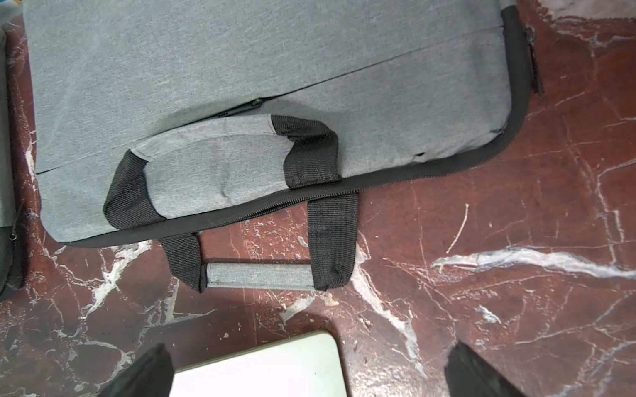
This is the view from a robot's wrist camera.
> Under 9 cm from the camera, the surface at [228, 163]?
nope
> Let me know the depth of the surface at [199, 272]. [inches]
9.3 in
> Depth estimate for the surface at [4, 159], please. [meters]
0.288 m
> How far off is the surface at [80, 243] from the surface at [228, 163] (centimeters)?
16.9 cm
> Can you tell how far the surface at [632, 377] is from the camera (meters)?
0.172 m
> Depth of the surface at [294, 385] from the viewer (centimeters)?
21.3 cm
